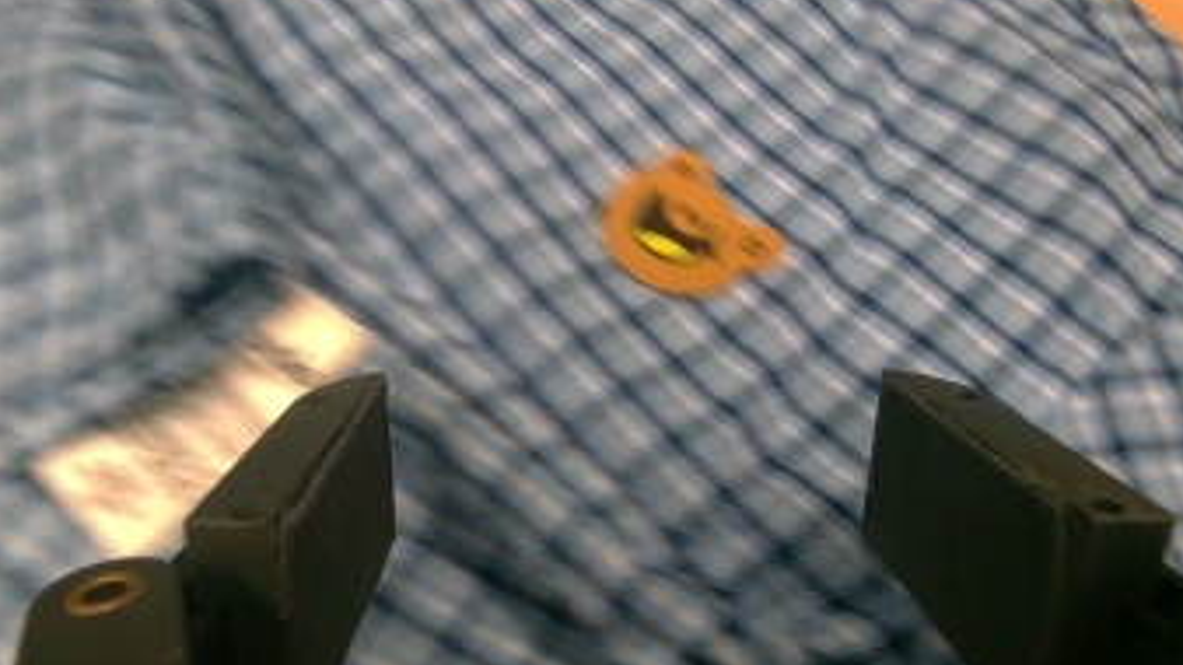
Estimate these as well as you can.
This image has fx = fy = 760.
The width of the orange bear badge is 2.8cm.
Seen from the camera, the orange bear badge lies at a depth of 14.0cm.
